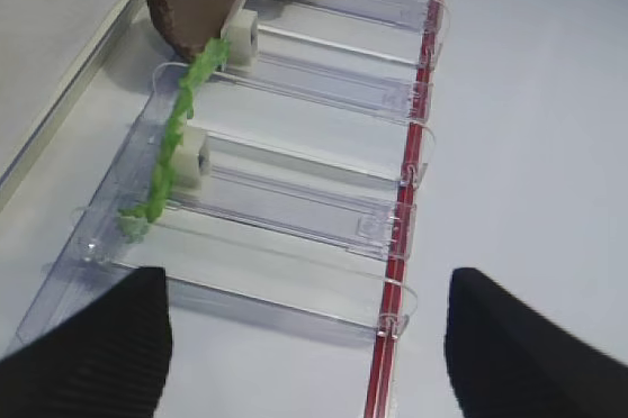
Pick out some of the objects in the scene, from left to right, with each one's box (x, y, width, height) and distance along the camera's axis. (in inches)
green lettuce strip: [119, 39, 111, 199], 10.3 in
white plastic roller: [172, 126, 38, 65], 12.1 in
white plastic roller: [225, 9, 34, 58], 14.6 in

